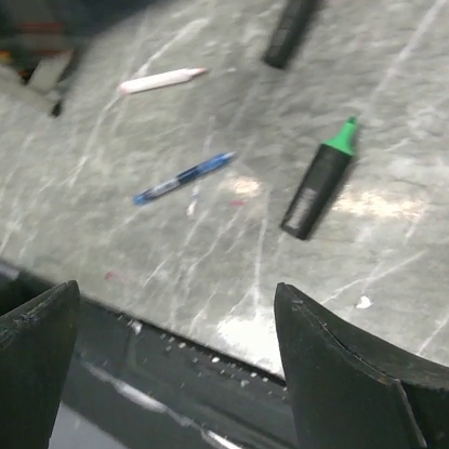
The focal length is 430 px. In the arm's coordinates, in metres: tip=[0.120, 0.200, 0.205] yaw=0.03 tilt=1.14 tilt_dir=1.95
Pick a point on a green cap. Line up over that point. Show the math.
Green cap: at (341, 142)
Going straight down, the gripper lands at: (354, 302)
Error right in the picture ~ 0.001 m
Error up in the picture ~ 0.118 m
Picture right, in the arm's axes = (cos(yaw), sin(yaw)) = (cos(0.03), sin(0.03)) = (1.000, 0.030)
Picture up, in the arm's axes = (-sin(yaw), cos(yaw)) = (-0.030, 1.000)
Move = error right * picture right + error up * picture up = 0.001 * (1.000, 0.030) + 0.118 * (-0.030, 1.000) = (-0.003, 0.118) m
New position = tip + move = (0.120, 0.200) + (-0.003, 0.118) = (0.117, 0.318) m
Length of the move = sqrt((-0.003)**2 + 0.118**2) = 0.118 m
Lined up to begin with (within 0.02 m)? 0.118 >= 0.02, so no
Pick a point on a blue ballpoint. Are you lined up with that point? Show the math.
Blue ballpoint: at (221, 159)
Going straight down, the gripper lands at: (354, 302)
Error right in the picture ~ -0.109 m
Error up in the picture ~ 0.129 m
Picture right, in the arm's axes = (cos(yaw), sin(yaw)) = (cos(0.03), sin(0.03)) = (1.000, 0.030)
Picture up, in the arm's axes = (-sin(yaw), cos(yaw)) = (-0.030, 1.000)
Move = error right * picture right + error up * picture up = -0.109 * (1.000, 0.030) + 0.129 * (-0.030, 1.000) = (-0.113, 0.126) m
New position = tip + move = (0.120, 0.200) + (-0.113, 0.126) = (0.007, 0.326) m
Length of the move = sqrt((-0.113)**2 + 0.126**2) = 0.169 m
Lined up (within 0.02 m)? 0.169 >= 0.02, so no
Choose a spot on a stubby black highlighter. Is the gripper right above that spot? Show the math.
Stubby black highlighter: at (329, 164)
Going straight down, the gripper lands at: (354, 302)
Error right in the picture ~ -0.008 m
Error up in the picture ~ 0.101 m
Picture right, in the arm's axes = (cos(yaw), sin(yaw)) = (cos(0.03), sin(0.03)) = (1.000, 0.030)
Picture up, in the arm's axes = (-sin(yaw), cos(yaw)) = (-0.030, 1.000)
Move = error right * picture right + error up * picture up = -0.008 * (1.000, 0.030) + 0.101 * (-0.030, 1.000) = (-0.011, 0.101) m
New position = tip + move = (0.120, 0.200) + (-0.011, 0.101) = (0.109, 0.301) m
Length of the move = sqrt((-0.011)**2 + 0.101**2) = 0.102 m
Lined up (within 0.02 m)? 0.102 >= 0.02, so no
